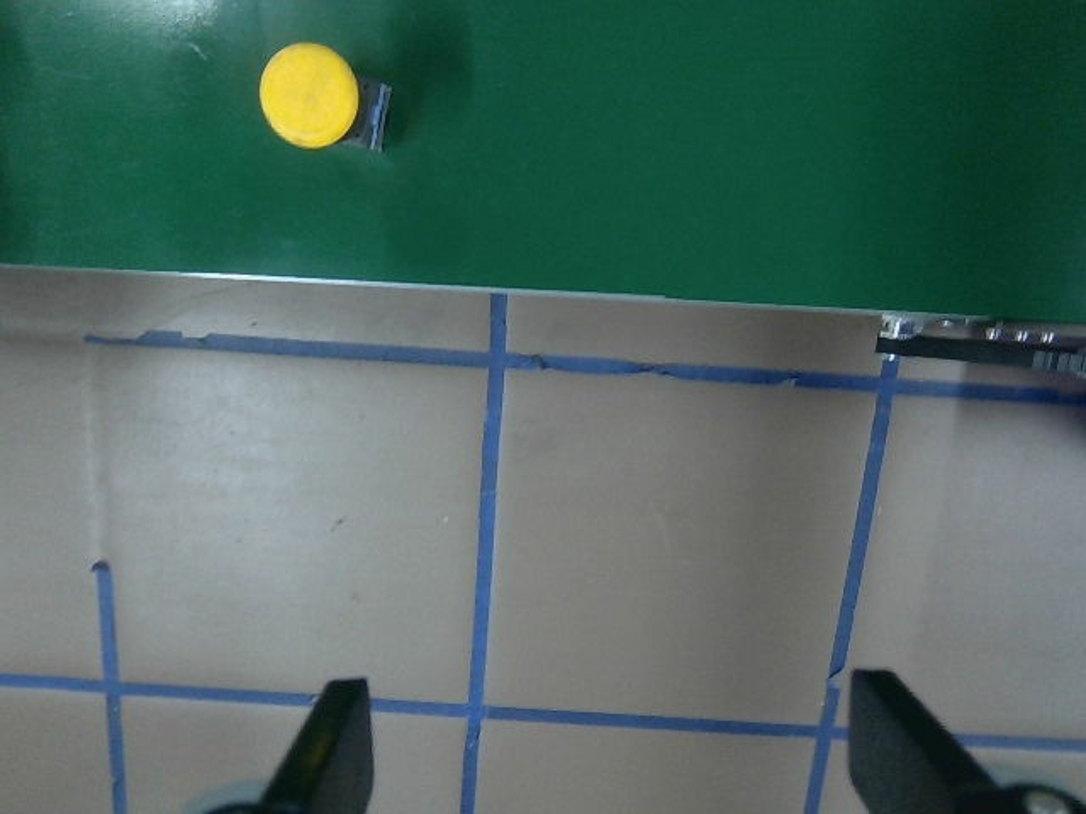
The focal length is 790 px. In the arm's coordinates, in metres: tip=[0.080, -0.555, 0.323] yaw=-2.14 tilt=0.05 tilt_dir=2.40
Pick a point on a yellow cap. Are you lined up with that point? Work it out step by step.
Yellow cap: pixel (311, 94)
Spot straight below the gripper: (571, 415)
Error right in the image ≈ -0.110 m
Error up in the image ≈ 0.162 m
Image right, in the arm's axes = (cos(yaw), sin(yaw)) = (cos(-2.14), sin(-2.14)) = (-0.539, -0.842)
Image up, in the arm's axes = (-sin(yaw), cos(yaw)) = (0.842, -0.539)
Move = error right · image right + error up · image up = -0.110 · (-0.539, -0.842) + 0.162 · (0.842, -0.539) = (0.196, 0.005) m
New position = tip + move = (0.080, -0.555) + (0.196, 0.005) = (0.276, -0.550) m
Distance to move = √(0.196² + 0.005²) = 0.196 m
Lined up (within 0.02 m)? 0.196 ≥ 0.02, so no
